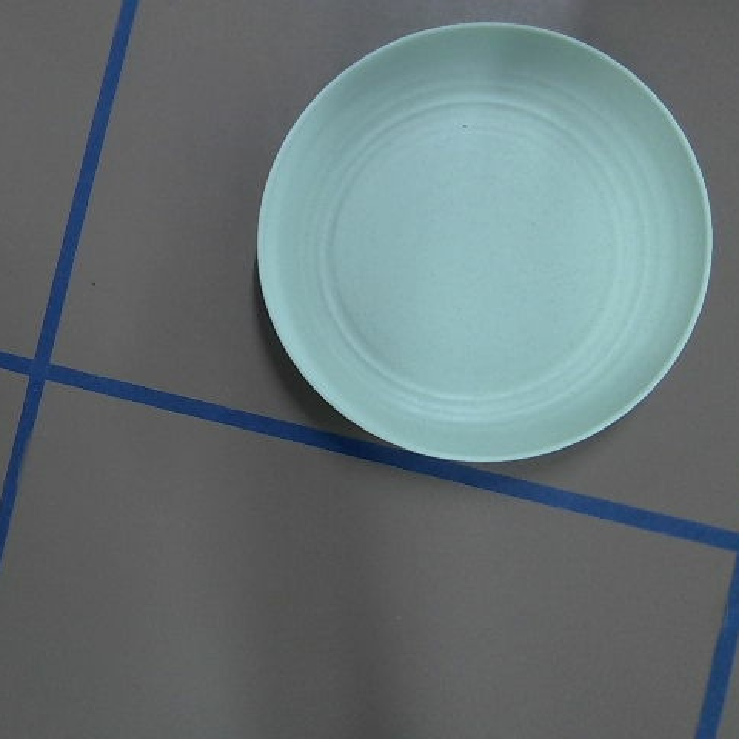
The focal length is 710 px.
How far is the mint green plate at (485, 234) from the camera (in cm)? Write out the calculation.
Real size ≈ 23.0 cm
Edges: (259, 241), (710, 241)
Apparent size = 710 - 259 = 451 px
Depth = focal length × real size / apparent size = 710 × 23.0 / 451 = 36.2 cm
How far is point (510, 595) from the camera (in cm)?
39.0
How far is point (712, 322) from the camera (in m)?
0.38
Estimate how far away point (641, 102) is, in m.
0.36
